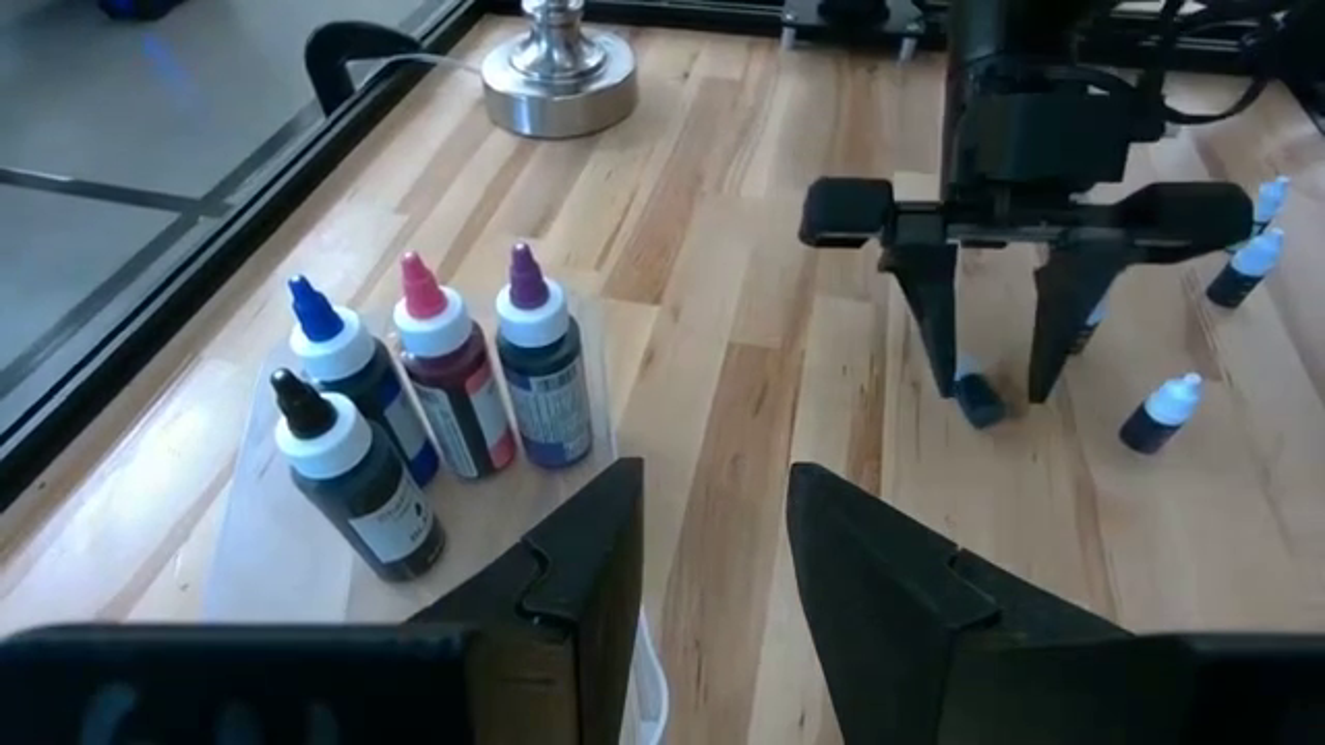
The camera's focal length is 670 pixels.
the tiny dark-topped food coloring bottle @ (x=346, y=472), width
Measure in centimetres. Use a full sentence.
The width of the tiny dark-topped food coloring bottle @ (x=346, y=472) is 3.3 centimetres.
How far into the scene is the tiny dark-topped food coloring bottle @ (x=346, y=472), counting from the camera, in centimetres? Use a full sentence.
Seen from the camera, the tiny dark-topped food coloring bottle @ (x=346, y=472) lies at a depth of 23.5 centimetres.
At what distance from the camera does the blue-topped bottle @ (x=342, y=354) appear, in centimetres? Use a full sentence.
The distance from the camera to the blue-topped bottle @ (x=342, y=354) is 25.7 centimetres.
